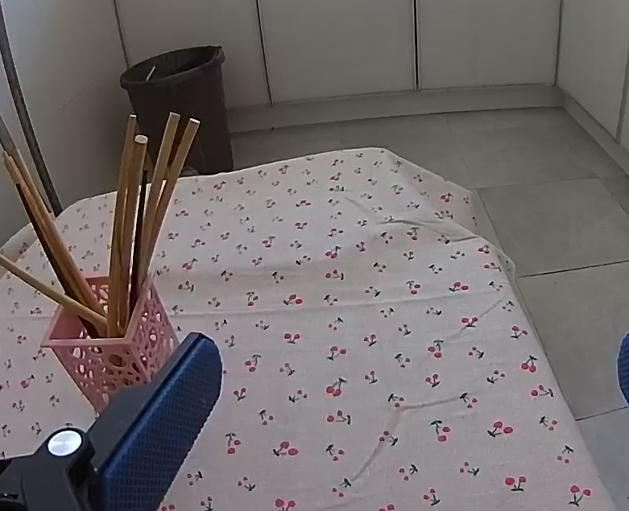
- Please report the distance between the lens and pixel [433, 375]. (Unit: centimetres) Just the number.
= 37
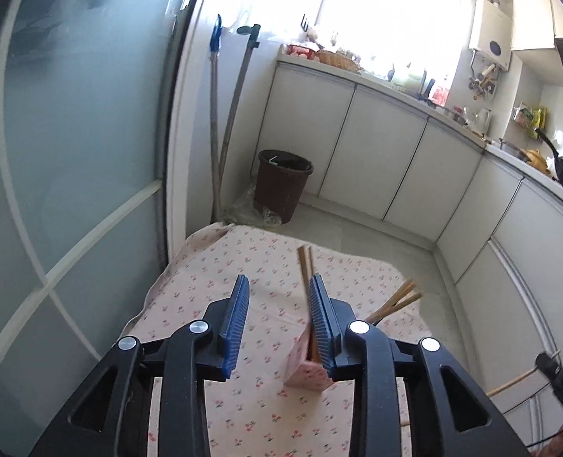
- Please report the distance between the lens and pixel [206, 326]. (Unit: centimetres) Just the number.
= 8
